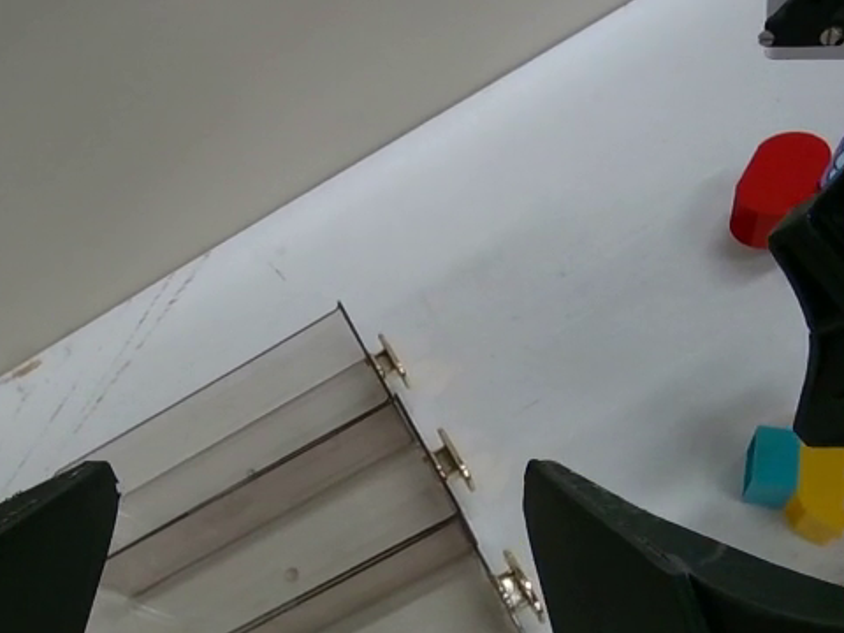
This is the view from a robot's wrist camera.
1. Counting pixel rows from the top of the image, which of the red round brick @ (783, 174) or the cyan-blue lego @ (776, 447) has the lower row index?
the red round brick
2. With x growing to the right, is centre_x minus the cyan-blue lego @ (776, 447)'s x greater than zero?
no
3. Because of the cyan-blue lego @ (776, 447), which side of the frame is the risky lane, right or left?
right
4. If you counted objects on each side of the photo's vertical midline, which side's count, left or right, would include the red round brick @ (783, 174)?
right
